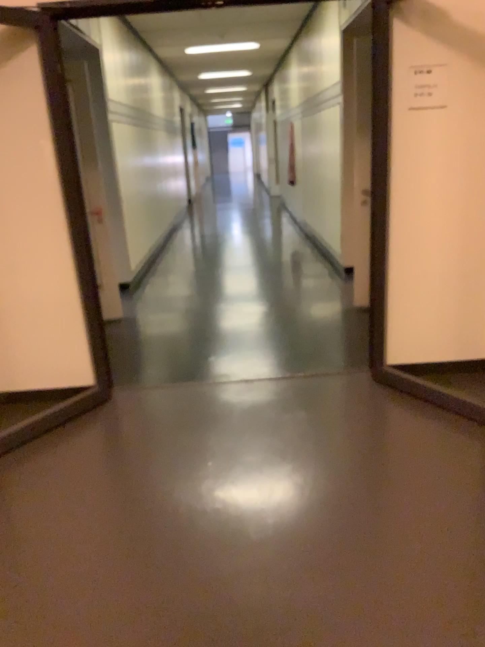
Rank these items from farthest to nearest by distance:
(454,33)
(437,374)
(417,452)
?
1. (437,374)
2. (454,33)
3. (417,452)

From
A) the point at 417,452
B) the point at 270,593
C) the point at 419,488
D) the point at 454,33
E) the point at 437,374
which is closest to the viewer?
the point at 270,593

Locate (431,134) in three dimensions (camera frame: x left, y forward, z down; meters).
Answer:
(-1.05, 2.99, -1.00)

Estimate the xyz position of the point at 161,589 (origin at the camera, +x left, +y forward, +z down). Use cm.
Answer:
(28, 191, 95)

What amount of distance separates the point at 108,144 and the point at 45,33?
84.5 inches

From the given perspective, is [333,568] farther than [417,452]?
No

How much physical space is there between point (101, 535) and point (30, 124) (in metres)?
2.14

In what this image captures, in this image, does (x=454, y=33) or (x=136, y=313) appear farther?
(x=136, y=313)

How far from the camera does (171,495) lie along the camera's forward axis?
2.41 m

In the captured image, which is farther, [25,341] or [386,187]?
[25,341]

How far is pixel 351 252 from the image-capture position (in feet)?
15.3

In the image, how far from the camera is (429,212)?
3.12 metres

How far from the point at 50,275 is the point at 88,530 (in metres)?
1.55

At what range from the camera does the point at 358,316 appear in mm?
4543

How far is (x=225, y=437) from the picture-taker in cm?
288

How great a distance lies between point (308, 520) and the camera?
7.19 ft

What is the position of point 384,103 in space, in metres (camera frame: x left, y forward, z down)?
(-0.77, 2.94, -1.15)

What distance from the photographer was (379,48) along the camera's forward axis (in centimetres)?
281

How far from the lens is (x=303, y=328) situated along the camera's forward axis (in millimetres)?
4359

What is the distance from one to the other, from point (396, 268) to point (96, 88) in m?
2.99

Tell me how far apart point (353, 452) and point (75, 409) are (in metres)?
1.62

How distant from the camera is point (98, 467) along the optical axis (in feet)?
8.73

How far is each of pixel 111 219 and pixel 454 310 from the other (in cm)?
310
